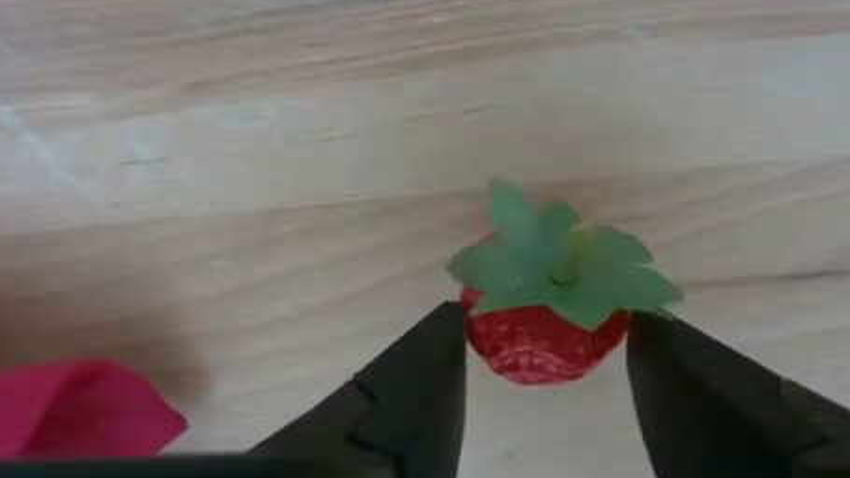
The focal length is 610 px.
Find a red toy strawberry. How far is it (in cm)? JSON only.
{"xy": [557, 277], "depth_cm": 10.2}
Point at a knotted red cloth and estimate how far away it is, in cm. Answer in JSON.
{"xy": [68, 409], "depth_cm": 10.8}
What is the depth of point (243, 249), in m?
0.12
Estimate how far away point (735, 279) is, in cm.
13.1
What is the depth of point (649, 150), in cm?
12.2
